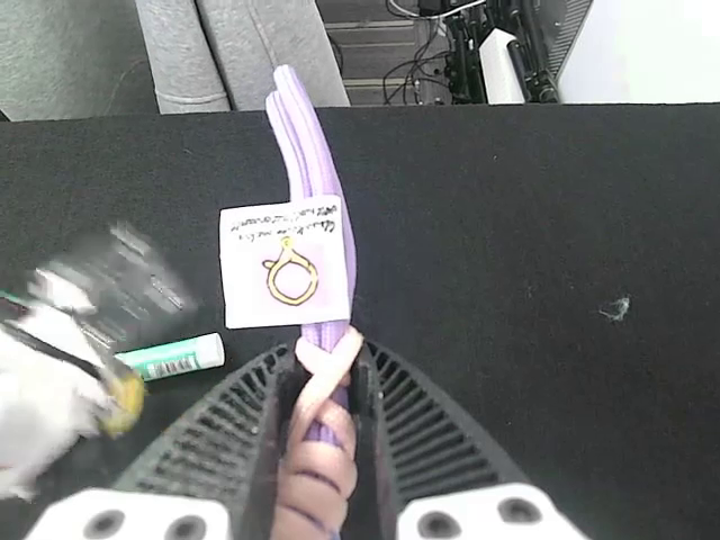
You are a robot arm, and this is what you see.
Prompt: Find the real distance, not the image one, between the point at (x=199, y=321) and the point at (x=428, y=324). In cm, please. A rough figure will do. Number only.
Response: 15

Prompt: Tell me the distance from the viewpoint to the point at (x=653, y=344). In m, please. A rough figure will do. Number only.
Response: 0.33

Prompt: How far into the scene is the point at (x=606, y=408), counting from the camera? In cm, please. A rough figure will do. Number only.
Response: 31

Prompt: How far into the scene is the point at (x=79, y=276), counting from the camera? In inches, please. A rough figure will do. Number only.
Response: 14

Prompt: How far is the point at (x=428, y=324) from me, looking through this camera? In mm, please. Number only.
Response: 338

